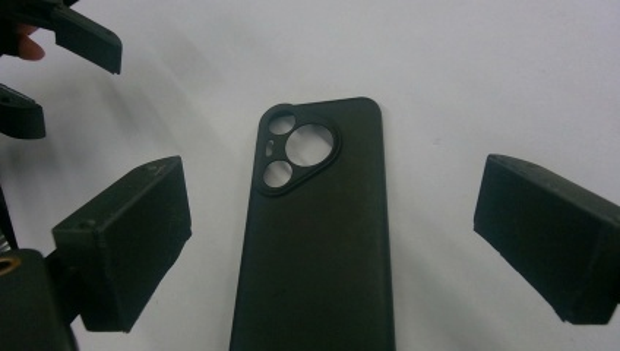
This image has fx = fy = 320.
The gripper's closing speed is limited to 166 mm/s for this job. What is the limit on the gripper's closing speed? The closing speed is limited to 166 mm/s.
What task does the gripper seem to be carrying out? It seems to be getting ready to pick up a phone case from a white surface.
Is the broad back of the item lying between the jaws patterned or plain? Plain, with no print
Looking at this photo, would you say the spot at pixel [78, 164] is nearer to the camera than the spot at pixel [553, 296]? (Y/N) N
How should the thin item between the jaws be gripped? Gently, by its side edges
Which sits further from the lens, the spot at pixel [123, 233] or the black phone case at [315, 242]? the black phone case at [315, 242]
